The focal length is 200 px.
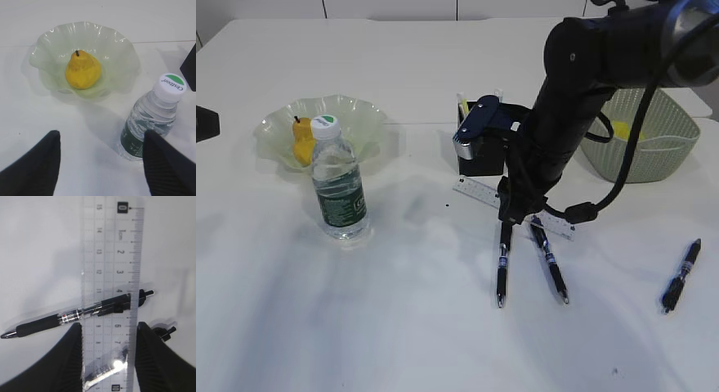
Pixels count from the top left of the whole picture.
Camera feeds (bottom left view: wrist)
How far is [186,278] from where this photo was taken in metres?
0.20

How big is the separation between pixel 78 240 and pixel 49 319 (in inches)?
3.07

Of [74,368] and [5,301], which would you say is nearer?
[74,368]

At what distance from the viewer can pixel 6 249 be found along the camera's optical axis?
0.622ft

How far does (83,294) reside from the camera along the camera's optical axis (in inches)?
7.69

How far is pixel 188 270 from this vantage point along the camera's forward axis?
197 mm

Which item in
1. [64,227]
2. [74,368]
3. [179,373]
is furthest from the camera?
[64,227]

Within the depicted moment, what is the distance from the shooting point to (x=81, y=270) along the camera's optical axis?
194 mm

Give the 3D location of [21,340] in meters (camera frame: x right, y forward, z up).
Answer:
(-0.073, 0.200, -0.044)

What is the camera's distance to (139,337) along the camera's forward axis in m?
0.10

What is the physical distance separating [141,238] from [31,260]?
4.19 inches

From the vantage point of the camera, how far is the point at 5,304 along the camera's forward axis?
0.642 ft

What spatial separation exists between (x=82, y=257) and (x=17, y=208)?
7.2cm

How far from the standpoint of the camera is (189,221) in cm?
19.0

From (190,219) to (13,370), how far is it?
22.7 centimetres

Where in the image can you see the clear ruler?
(113, 249)

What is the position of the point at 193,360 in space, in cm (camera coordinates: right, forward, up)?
(10.1, 21.0, -7.0)

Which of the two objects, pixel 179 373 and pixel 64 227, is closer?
pixel 179 373
